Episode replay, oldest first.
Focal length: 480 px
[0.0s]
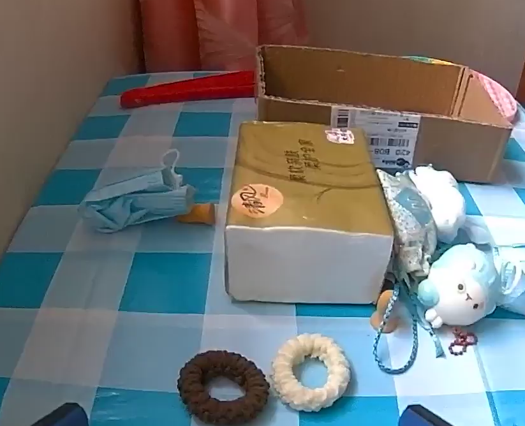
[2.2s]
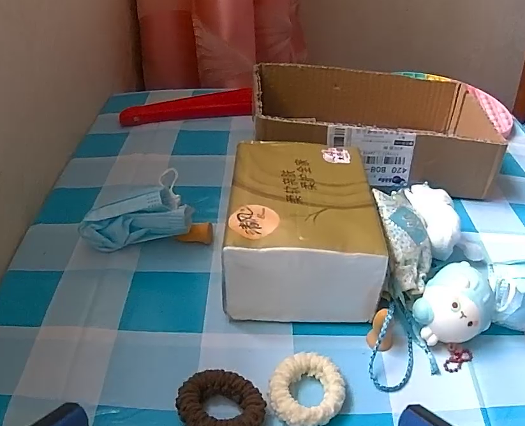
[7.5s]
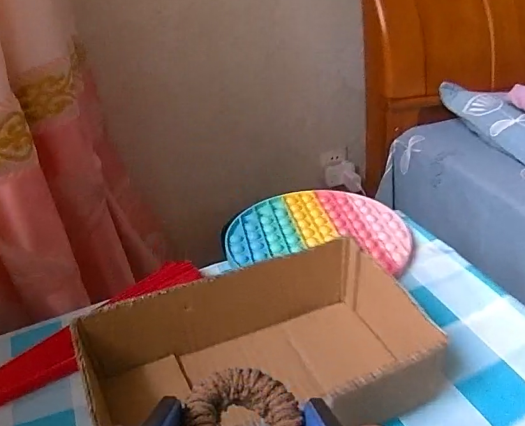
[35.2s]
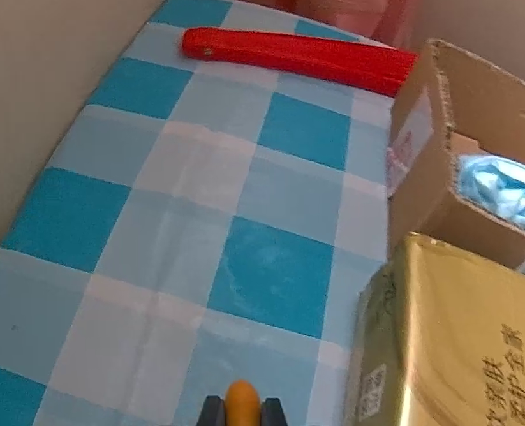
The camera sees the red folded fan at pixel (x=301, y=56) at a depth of 34 centimeters.
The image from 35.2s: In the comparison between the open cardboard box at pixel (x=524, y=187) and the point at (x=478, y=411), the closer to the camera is the point at (x=478, y=411).
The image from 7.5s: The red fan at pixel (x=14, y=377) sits 35 centimeters from the camera.
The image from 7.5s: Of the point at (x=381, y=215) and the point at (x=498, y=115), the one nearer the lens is the point at (x=381, y=215).
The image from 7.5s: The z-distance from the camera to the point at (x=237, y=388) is 15 centimeters.
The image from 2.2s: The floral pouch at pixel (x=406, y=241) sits 30 centimeters from the camera.
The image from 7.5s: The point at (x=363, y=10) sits 106 centimeters from the camera.
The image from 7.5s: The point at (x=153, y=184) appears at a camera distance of 114 centimeters.
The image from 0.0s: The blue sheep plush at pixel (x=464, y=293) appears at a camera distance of 26 centimeters.
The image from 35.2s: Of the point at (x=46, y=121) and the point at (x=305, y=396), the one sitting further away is the point at (x=46, y=121).
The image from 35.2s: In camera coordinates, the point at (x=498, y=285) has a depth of 18 centimeters.
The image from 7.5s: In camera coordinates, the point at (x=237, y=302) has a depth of 37 centimeters.
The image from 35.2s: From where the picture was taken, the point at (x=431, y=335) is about 16 centimeters away.
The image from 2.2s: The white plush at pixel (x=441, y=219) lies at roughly 33 centimeters from the camera.
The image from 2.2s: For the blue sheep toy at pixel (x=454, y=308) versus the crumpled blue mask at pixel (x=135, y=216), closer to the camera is the blue sheep toy.
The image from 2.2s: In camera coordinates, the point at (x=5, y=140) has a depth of 34 centimeters.
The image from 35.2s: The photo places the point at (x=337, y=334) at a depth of 22 centimeters.
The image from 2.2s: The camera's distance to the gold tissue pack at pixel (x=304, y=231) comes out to 28 centimeters.
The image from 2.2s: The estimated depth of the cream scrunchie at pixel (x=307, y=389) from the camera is 26 centimeters.
